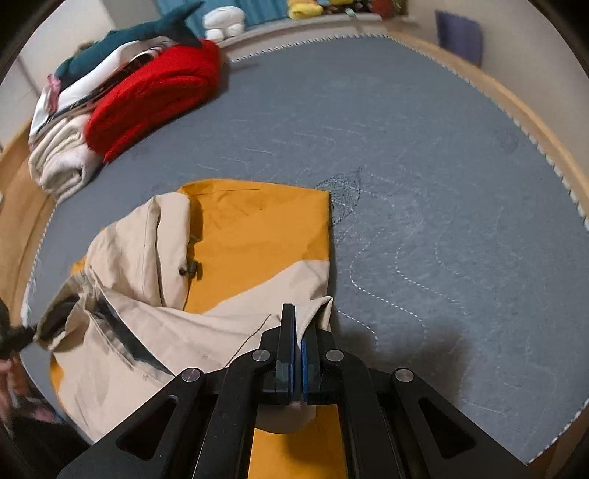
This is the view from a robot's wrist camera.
Q: Can you measure the spot seen at (239,251) to the spot seen at (155,96)?
A: Close to 25.4 in.
Q: Give me the direct distance from the spot seen at (442,184) to the point at (424,104).
A: Approximately 10.1 in.
Q: I need to know which of the point at (119,167) and the point at (431,183) is farther from the camera.
A: The point at (119,167) is further.
Q: What's the depth to the spot seen at (155,96)?
A: Estimated at 19.1 in.
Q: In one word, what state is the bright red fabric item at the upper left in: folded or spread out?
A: Folded
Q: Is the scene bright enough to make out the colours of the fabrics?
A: Yes, the scene is lit well enough for the fabric colours to be clearly seen.
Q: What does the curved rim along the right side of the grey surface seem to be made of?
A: Light-coloured wood
